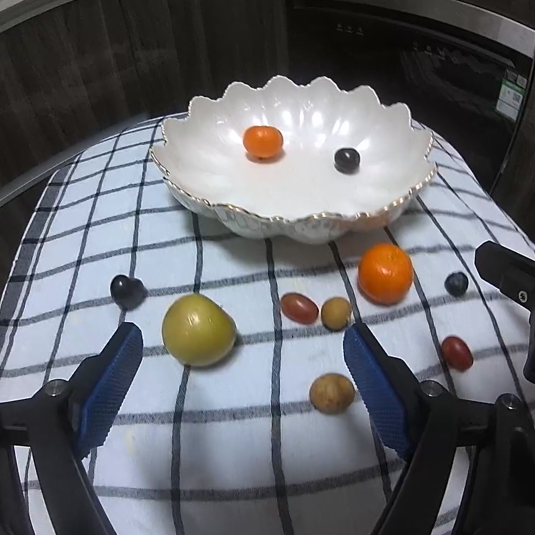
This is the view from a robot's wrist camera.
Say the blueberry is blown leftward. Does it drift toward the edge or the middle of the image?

the middle

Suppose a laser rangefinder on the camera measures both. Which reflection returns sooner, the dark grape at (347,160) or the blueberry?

the blueberry

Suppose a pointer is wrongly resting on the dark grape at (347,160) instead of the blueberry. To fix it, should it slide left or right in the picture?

right

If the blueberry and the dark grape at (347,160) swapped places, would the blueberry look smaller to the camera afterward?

yes

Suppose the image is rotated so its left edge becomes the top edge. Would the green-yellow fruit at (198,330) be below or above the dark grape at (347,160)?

above

